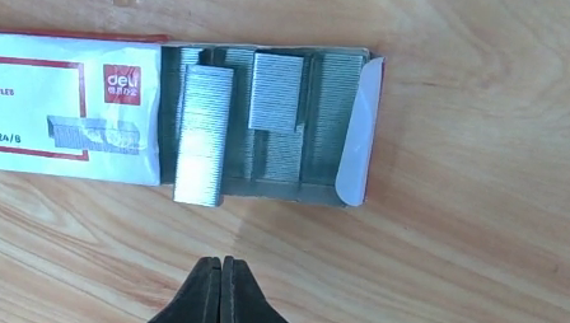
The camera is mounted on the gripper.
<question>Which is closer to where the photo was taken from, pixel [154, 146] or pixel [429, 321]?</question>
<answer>pixel [154, 146]</answer>
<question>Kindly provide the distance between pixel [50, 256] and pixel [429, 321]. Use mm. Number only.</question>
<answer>122</answer>
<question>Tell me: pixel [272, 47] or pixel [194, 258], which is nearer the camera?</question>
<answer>pixel [272, 47]</answer>
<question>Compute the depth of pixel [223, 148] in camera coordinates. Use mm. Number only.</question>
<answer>141</answer>
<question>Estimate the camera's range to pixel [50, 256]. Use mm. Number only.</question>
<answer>171</answer>
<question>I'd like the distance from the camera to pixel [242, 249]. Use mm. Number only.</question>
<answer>164</answer>
